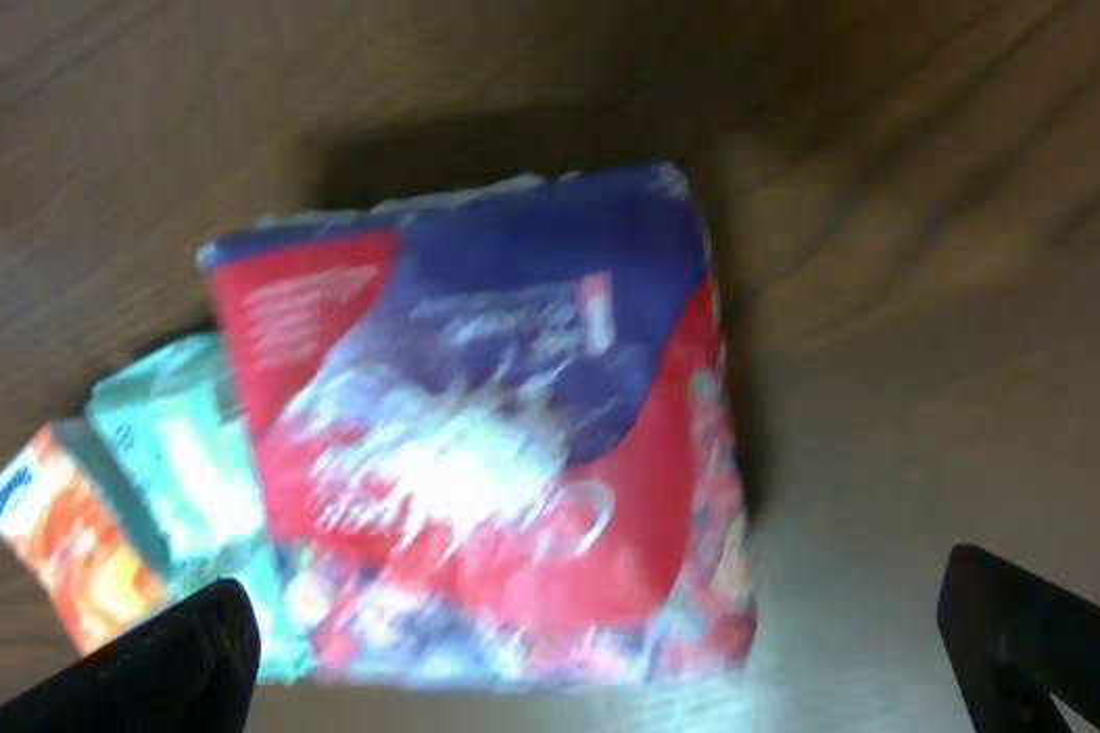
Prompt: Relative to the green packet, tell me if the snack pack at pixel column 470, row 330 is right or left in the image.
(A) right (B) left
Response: A

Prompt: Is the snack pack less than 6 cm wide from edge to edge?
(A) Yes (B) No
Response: B

